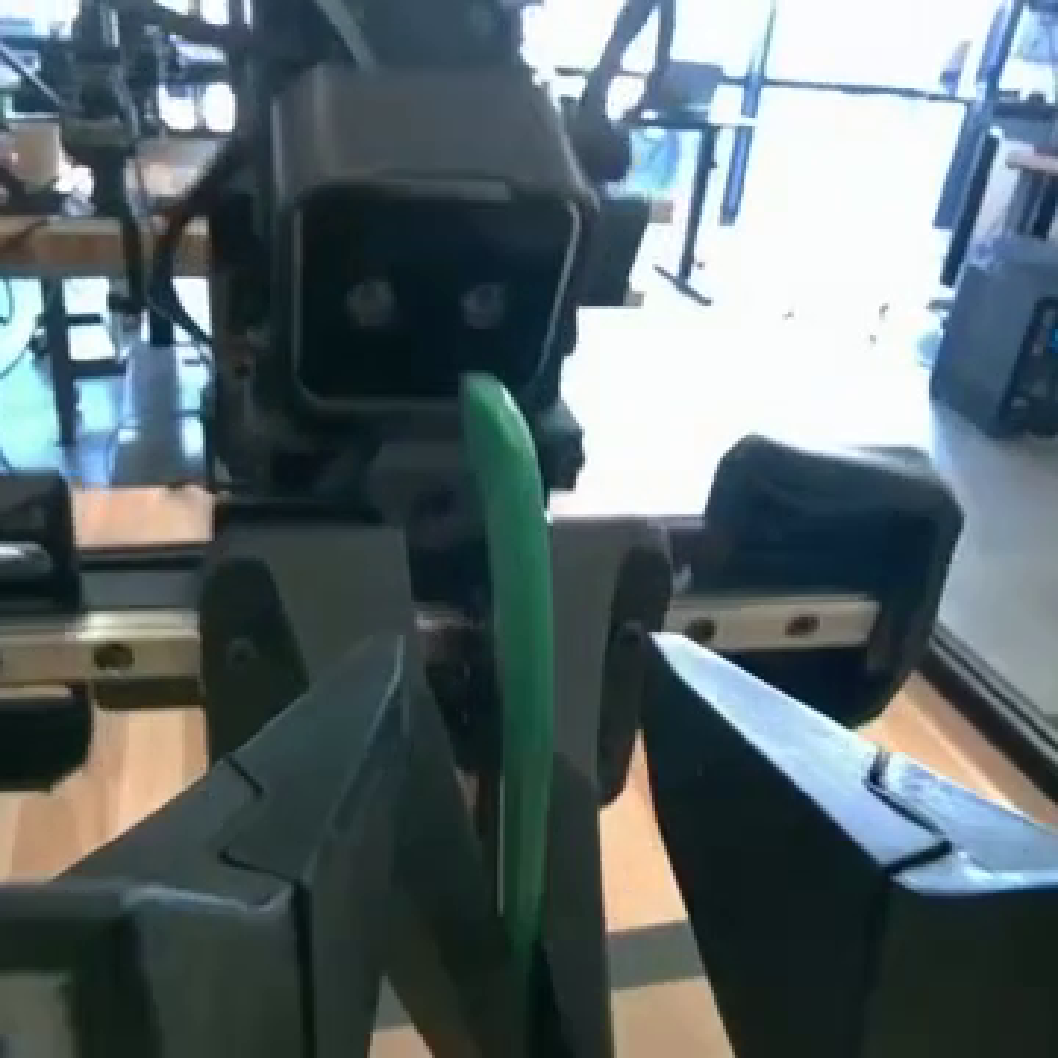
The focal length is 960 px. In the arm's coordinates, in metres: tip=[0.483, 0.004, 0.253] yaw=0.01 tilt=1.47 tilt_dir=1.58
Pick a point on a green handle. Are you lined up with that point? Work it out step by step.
Green handle: pixel (509, 589)
Spot straight below the gripper: (536, 791)
Gap right in the picture ≈ -0.005 m
Gap up in the picture ≈ -0.010 m (as if seen from straight overhead; perspective puts the point's pixel above the landing spot)
Picture right, in the arm's axes = (cos(yaw), sin(yaw)) = (cos(0.01), sin(0.01)) = (1.000, 0.010)
Picture up, in the arm's axes = (-sin(yaw), cos(yaw)) = (-0.010, 1.000)
Move = gap right × picture right + gap up × picture up = -0.005 × (1.000, 0.010) + (-0.010) × (-0.010, 1.000) = (-0.005, -0.010) m
Target = tip + move = (0.483, 0.004) + (-0.005, -0.010) = (0.478, -0.006) m
Length of the move = √((-0.005)² + (-0.010)²) = 0.011 m
Lined up (within 0.02 m)? 0.011 < 0.02, so yes
